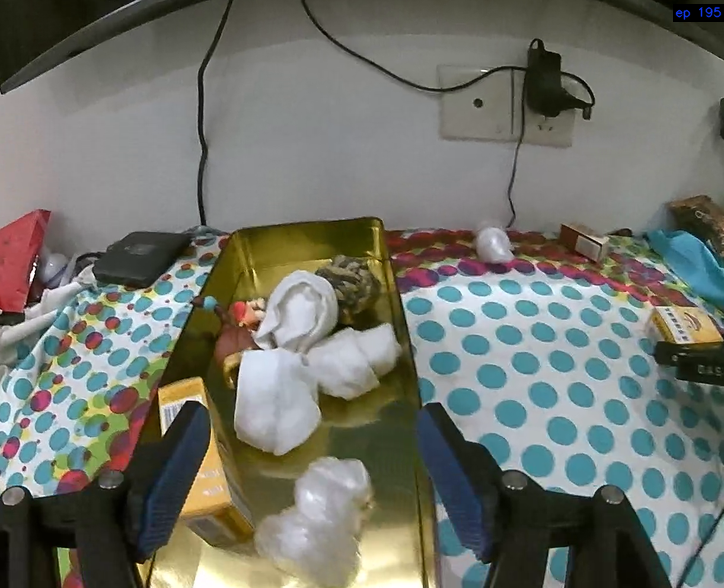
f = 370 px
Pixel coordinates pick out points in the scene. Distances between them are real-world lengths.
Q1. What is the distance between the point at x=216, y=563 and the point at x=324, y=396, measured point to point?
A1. The point at x=216, y=563 and the point at x=324, y=396 are 0.133 m apart.

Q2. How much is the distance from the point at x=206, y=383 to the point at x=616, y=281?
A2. In the real scene, the point at x=206, y=383 and the point at x=616, y=281 are separated by 0.423 m, point to point.

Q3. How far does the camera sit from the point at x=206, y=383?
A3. The camera sees the point at x=206, y=383 at a depth of 0.252 m.

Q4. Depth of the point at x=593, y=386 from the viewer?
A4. The camera is separated from the point at x=593, y=386 by 0.236 m.

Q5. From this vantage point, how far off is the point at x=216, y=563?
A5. The image puts the point at x=216, y=563 at a depth of 0.147 m.

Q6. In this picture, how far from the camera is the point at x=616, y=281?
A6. Looking through the camera, the point at x=616, y=281 is about 0.338 m away.

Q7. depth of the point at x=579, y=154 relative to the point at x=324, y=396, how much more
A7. In this image, the point at x=579, y=154 is behind the point at x=324, y=396 by roughly 0.126 m.

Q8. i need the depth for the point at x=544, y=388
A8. The point at x=544, y=388 lies at roughly 0.241 m from the camera.

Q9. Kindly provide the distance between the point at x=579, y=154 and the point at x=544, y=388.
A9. The estimated distance from the point at x=544, y=388 to the point at x=579, y=154 is 0.303 m.

